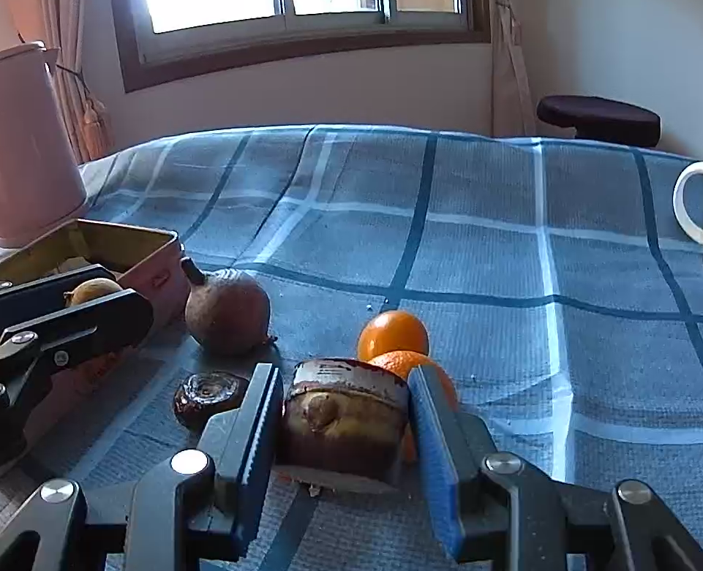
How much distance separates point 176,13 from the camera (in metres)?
1.13

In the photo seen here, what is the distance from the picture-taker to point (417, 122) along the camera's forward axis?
190.3 cm

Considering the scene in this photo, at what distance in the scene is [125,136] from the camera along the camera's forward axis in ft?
3.62

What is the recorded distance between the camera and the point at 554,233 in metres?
0.34

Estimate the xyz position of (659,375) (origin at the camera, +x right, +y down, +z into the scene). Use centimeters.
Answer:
(17.1, 5.2, 20.4)

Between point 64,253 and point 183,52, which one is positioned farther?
point 183,52

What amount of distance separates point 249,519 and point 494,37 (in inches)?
98.10

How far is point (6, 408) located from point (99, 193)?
0.52m

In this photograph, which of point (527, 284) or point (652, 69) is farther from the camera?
point (652, 69)

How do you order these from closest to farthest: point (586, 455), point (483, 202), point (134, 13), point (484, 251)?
point (586, 455)
point (484, 251)
point (483, 202)
point (134, 13)

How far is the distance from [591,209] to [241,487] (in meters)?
0.37

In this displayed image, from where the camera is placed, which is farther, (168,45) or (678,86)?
(678,86)

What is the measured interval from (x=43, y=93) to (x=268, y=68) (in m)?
1.06

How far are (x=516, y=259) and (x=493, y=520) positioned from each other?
0.897 feet

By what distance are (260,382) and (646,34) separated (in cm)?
249.9

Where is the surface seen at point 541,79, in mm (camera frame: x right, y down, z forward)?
(1097, -1161, 2205)

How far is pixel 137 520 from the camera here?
6.2cm

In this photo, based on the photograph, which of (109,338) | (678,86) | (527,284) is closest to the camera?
(109,338)

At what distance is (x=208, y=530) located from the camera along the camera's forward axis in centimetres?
6.7

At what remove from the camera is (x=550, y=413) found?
19.1 cm

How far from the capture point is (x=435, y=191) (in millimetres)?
386

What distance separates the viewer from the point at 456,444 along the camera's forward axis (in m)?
0.08

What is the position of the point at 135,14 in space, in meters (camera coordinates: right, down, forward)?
(-0.606, -0.752, 0.984)
